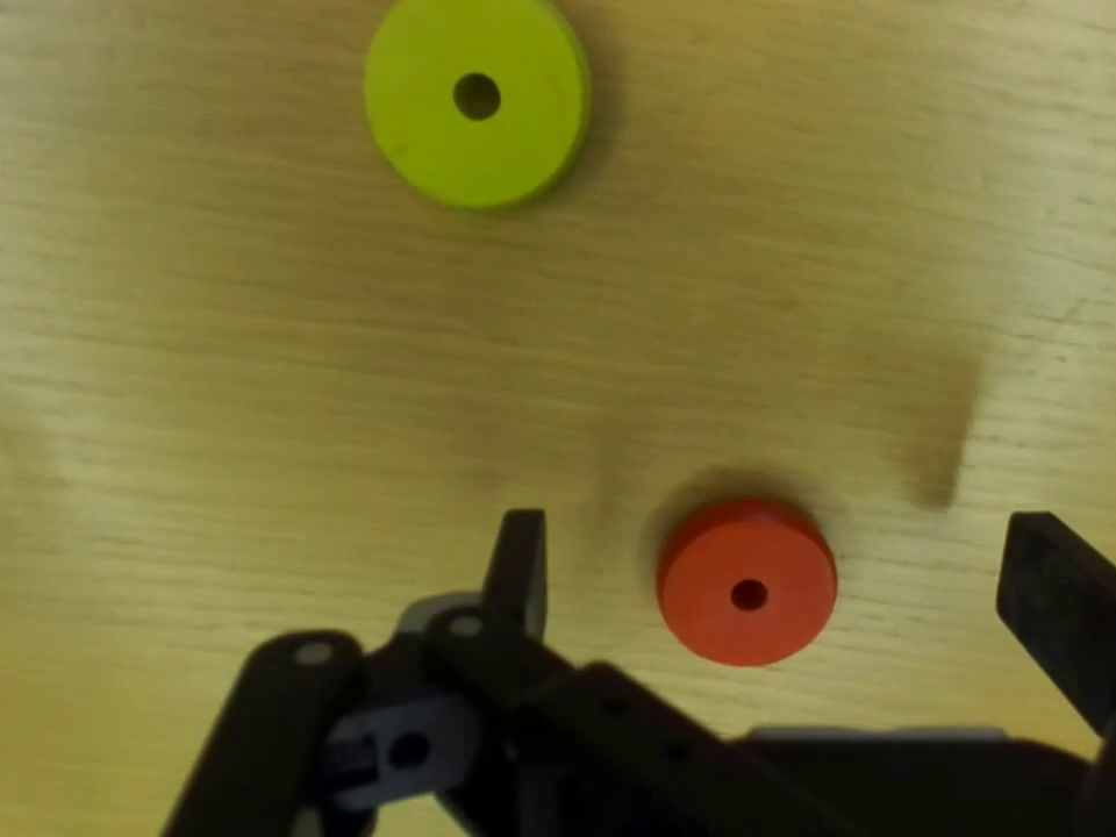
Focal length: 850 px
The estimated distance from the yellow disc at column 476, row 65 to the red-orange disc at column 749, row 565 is 10.6 cm.
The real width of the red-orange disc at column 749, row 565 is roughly 3.6 cm.
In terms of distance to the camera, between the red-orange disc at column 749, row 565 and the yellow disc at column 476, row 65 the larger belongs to the red-orange disc.
